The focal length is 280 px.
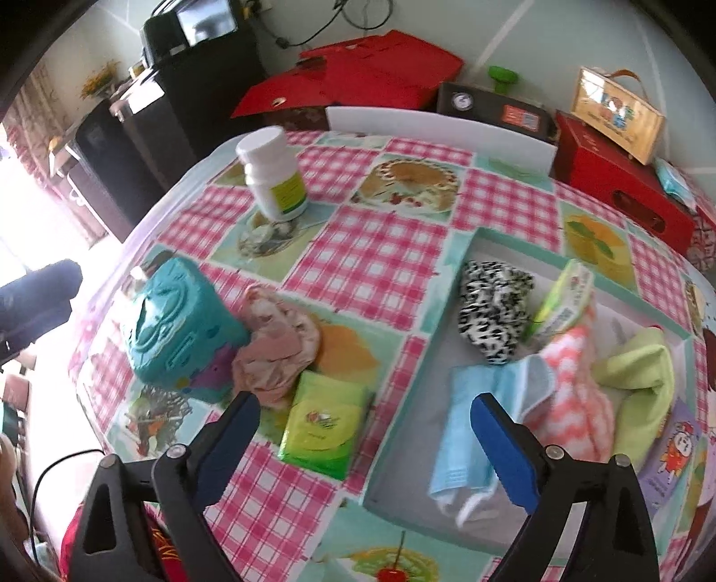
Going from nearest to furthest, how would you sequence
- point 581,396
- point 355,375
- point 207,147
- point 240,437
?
point 240,437 → point 581,396 → point 355,375 → point 207,147

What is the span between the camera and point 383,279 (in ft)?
0.740

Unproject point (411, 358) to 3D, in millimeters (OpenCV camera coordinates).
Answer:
(34, 30, 189)

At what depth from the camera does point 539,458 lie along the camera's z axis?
62 mm

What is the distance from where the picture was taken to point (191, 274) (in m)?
0.147

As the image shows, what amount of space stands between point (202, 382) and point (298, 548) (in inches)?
5.12

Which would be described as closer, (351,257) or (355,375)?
(355,375)

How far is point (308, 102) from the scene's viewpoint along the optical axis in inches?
16.00

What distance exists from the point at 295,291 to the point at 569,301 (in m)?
0.206

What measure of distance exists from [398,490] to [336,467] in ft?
0.137

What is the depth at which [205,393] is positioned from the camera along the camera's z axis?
0.551 feet

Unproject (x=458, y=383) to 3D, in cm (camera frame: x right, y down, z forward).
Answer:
(6.0, 4.2, 16.2)

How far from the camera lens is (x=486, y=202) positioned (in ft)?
0.851

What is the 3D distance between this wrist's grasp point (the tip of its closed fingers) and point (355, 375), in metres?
0.059

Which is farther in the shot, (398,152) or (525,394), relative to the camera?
(398,152)

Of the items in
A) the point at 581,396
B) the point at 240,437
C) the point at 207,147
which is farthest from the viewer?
the point at 207,147

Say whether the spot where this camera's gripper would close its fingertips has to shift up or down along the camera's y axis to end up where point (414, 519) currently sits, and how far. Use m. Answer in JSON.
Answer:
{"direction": "down", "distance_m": 0.087}

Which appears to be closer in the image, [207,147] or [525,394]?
[525,394]

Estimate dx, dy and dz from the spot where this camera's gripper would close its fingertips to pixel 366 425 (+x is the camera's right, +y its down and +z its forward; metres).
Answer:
(0.001, 0.035, 0.042)

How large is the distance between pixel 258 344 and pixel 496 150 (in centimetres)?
40.8

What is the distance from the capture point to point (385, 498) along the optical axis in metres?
0.142

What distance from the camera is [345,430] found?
151 millimetres

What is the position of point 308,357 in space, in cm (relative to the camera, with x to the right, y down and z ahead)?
(-3.8, 3.0, 19.0)

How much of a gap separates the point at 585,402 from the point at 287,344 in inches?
7.60

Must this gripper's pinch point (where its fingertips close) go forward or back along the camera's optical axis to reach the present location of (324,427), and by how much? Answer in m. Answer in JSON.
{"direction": "forward", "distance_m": 0.023}

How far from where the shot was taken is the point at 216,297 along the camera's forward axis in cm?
14.6

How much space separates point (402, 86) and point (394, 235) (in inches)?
11.31
